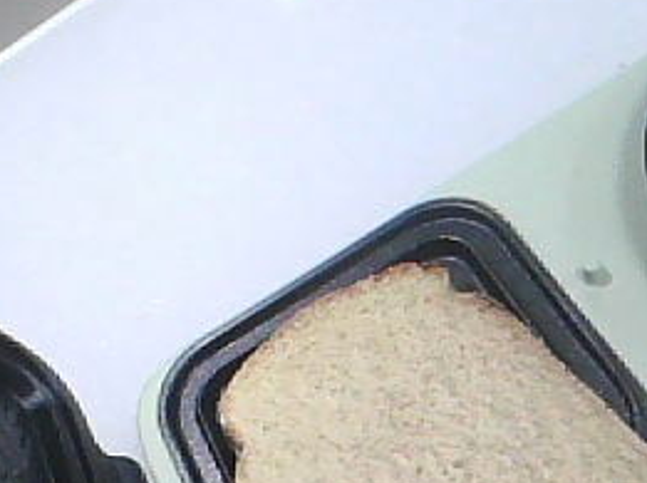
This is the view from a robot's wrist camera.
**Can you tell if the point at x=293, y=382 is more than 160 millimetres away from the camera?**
yes

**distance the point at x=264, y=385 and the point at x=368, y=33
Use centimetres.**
About 22.7 centimetres, straight-line.

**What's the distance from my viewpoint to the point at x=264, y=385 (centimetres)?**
Maybe 39.2 centimetres.

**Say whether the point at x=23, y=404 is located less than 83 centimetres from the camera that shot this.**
yes

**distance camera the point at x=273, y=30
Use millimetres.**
I'd say 591 millimetres.

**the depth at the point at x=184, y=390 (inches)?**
The camera is 16.3 inches from the point at x=184, y=390.

